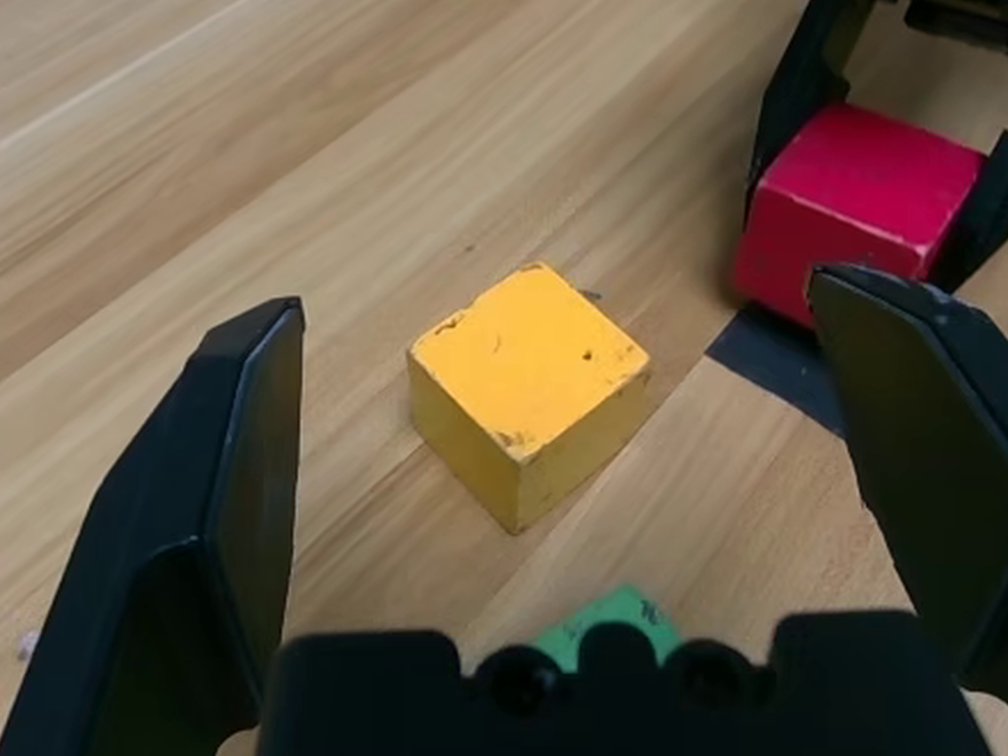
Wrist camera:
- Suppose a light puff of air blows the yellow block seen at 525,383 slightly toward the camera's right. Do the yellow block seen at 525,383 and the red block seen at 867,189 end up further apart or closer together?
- Closer together.
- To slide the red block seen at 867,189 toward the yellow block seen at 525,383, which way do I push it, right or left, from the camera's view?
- Left.
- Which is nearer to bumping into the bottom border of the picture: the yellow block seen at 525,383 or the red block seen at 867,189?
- The yellow block.
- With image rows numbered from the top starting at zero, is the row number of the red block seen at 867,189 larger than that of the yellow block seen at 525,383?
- No.
